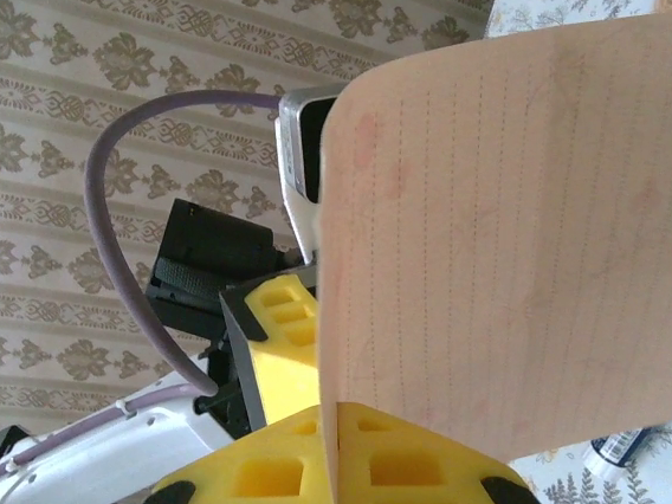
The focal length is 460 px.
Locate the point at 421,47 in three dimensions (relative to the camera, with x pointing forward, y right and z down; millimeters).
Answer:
(650, 121, -288)

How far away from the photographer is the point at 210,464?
6.7 centimetres

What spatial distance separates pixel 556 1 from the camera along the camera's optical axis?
46.2 centimetres

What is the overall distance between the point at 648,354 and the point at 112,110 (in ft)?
2.03

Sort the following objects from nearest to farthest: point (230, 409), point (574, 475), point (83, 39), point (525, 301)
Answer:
point (525, 301)
point (230, 409)
point (574, 475)
point (83, 39)

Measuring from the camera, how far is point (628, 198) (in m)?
0.13

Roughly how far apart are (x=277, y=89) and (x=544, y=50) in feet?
1.82

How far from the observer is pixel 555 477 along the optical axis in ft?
1.19

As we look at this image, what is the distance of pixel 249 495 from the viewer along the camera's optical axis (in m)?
0.07

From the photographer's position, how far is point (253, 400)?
13.5cm

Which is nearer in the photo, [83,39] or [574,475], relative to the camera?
[574,475]

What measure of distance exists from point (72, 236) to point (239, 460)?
64.8cm

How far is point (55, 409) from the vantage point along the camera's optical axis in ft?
2.24

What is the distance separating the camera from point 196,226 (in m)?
0.24

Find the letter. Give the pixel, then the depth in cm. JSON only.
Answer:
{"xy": [517, 227], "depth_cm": 12.8}

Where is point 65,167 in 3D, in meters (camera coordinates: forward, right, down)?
(0.590, -0.351, -0.110)

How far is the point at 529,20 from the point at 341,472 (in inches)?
22.00

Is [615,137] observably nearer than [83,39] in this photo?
Yes
